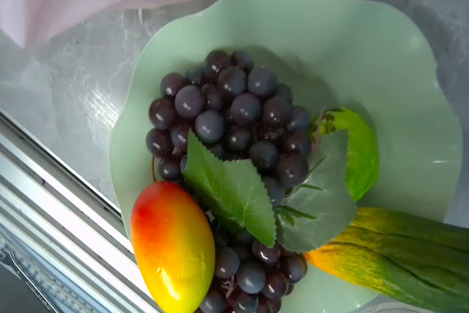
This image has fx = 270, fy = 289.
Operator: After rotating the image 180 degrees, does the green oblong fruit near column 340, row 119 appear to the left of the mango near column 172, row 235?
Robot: yes
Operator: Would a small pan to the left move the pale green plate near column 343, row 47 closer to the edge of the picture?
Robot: yes
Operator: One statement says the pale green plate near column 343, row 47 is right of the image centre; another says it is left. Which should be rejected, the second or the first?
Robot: the second
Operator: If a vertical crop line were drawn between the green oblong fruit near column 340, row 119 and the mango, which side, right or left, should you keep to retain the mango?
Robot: left
